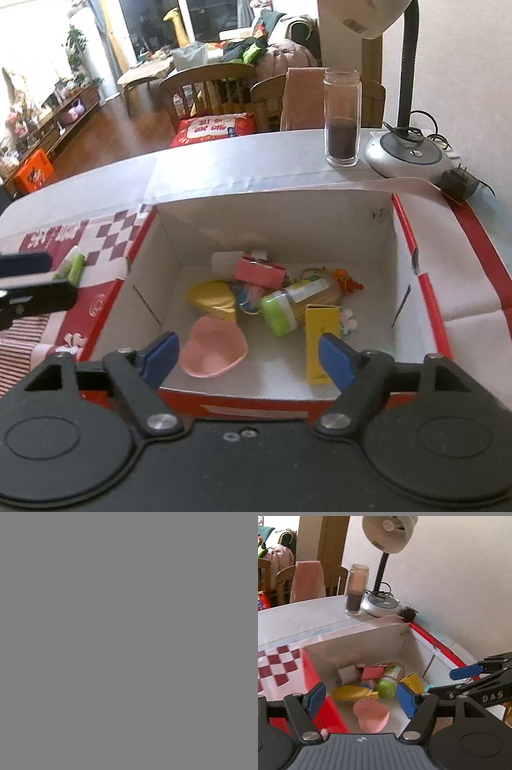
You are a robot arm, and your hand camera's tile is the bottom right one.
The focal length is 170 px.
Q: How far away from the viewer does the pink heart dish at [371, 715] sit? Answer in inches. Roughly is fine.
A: 12 inches
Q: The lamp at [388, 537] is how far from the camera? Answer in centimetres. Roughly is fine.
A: 42 centimetres
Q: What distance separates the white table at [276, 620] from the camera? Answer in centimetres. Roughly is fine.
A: 46 centimetres
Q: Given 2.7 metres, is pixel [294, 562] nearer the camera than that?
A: Yes
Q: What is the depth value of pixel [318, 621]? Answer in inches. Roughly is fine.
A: 21 inches
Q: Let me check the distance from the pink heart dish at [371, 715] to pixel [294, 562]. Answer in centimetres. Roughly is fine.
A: 192 centimetres
